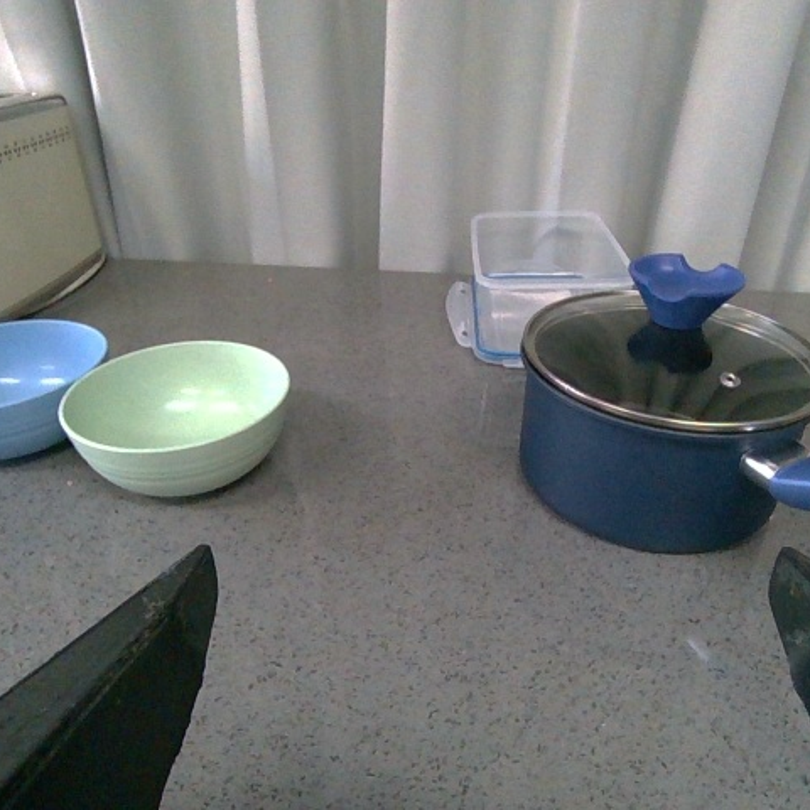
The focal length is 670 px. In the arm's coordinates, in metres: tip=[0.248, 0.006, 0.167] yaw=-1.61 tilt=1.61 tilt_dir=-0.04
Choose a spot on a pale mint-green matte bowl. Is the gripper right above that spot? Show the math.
Pale mint-green matte bowl: at (172, 421)
Where the gripper would land: below the picture
Error right in the picture ≈ -0.186 m
Error up in the picture ≈ 0.331 m
Picture right, in the arm's axes = (cos(yaw), sin(yaw)) = (cos(-1.61), sin(-1.61)) = (-0.039, -0.999)
Picture up, in the arm's axes = (-sin(yaw), cos(yaw)) = (0.999, -0.039)
Move = error right × picture right + error up × picture up = -0.186 × (-0.039, -0.999) + 0.331 × (0.999, -0.039) = (0.338, 0.173) m
Goal = tip + move = (0.248, 0.006) + (0.338, 0.173) = (0.586, 0.179) m
Distance to move = √(0.338² + 0.173²) = 0.380 m
Lined up (within 0.02 m)? 0.380 ≥ 0.02, so no
